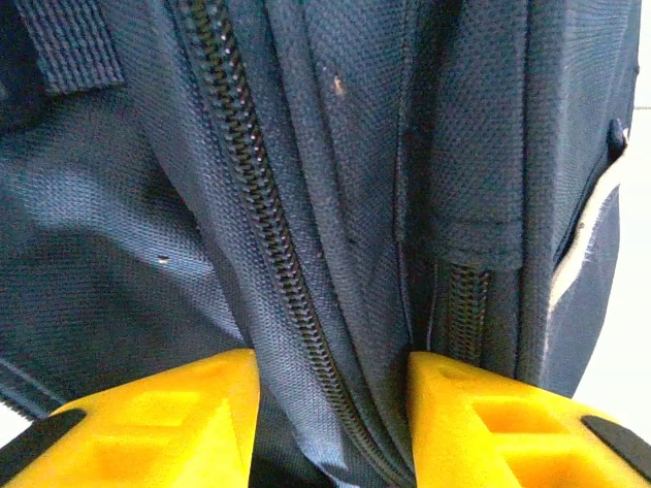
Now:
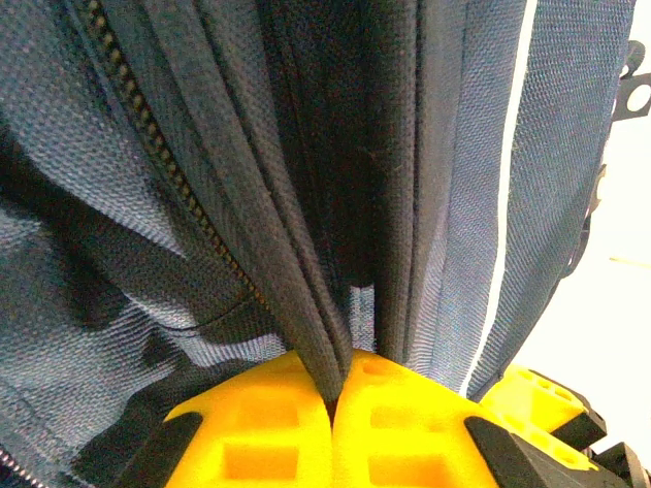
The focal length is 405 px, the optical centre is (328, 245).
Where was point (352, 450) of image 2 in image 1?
on the gripper
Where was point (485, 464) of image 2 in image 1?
on the gripper
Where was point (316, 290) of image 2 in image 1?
moved
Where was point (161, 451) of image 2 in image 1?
on the gripper
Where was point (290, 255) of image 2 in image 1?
moved
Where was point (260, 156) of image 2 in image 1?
moved
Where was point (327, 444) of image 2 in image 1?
on the gripper
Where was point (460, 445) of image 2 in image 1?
on the gripper
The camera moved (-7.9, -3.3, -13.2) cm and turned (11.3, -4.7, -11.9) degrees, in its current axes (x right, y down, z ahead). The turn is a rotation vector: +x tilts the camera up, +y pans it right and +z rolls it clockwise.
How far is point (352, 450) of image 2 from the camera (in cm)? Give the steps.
Match in image 1: it moves with the camera, so can't triangulate
Depth: about 5.5 cm
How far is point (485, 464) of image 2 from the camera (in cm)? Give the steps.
Match in image 1: it moves with the camera, so can't triangulate
Depth: about 5.3 cm
